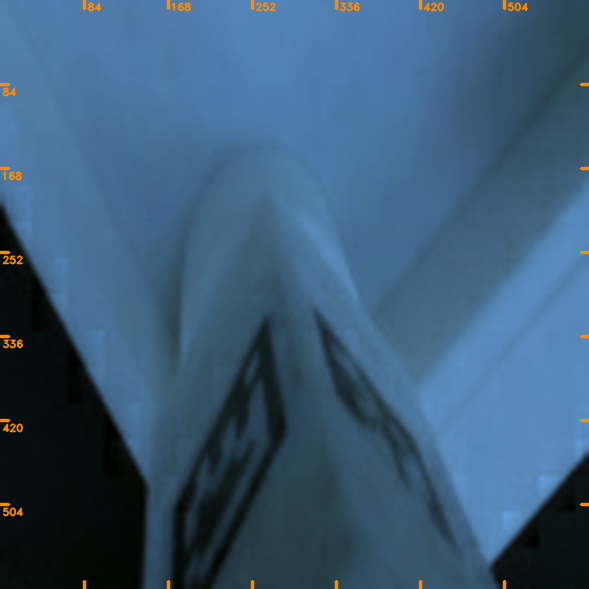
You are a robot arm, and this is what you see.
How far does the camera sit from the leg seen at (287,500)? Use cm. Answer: 7.1 cm.
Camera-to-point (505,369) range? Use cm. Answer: 13.8 cm.
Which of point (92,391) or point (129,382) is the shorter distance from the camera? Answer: Point (129,382).
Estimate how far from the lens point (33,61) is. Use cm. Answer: 13.7 cm.
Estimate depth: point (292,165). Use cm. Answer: 14.7 cm.
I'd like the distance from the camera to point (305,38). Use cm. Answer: 14.5 cm.
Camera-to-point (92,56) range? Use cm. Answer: 13.9 cm.
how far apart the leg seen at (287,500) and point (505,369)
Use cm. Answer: 7.9 cm.
